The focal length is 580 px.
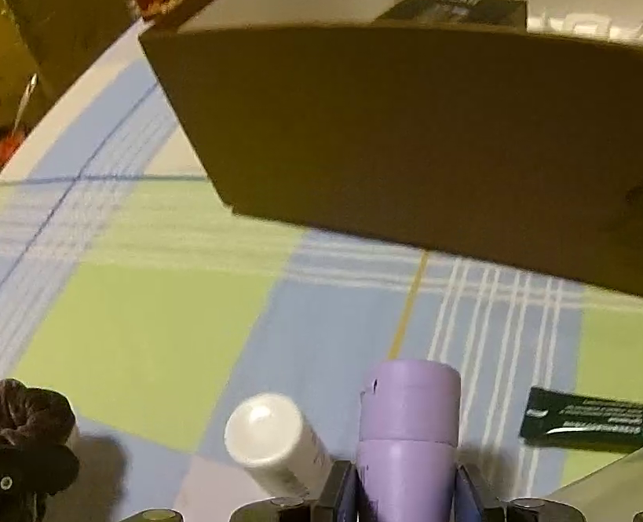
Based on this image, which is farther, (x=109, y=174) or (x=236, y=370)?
(x=109, y=174)

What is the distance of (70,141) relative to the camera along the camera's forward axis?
0.481 meters

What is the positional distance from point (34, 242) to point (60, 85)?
0.918 meters

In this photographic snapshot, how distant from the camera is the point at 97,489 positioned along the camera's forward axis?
9.39 inches

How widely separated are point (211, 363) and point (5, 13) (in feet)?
3.600

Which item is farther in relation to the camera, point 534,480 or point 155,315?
point 155,315

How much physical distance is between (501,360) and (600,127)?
0.334ft

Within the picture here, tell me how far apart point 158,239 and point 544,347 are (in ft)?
0.756

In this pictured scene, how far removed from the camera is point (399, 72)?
20.3cm

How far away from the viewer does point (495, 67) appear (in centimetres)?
18.0

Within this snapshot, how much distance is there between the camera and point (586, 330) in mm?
223

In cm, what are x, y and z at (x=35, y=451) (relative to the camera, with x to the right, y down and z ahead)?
(-11.3, 6.9, 20.0)

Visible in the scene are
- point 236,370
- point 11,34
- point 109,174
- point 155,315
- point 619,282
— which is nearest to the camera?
point 619,282

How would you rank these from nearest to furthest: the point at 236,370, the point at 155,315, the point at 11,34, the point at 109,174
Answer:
the point at 236,370 < the point at 155,315 < the point at 109,174 < the point at 11,34

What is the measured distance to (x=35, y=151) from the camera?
496 mm

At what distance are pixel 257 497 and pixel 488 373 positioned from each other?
10.4cm

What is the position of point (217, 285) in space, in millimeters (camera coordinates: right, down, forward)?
(-54, 12, 304)

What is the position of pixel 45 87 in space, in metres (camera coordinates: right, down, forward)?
(-0.590, -0.378, 1.113)

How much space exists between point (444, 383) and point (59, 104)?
1.798 ft

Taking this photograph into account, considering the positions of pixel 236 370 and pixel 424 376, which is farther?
pixel 236 370

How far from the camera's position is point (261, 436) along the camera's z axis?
180 mm

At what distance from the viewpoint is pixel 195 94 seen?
0.271 metres

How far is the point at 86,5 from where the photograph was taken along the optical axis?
122.8 centimetres
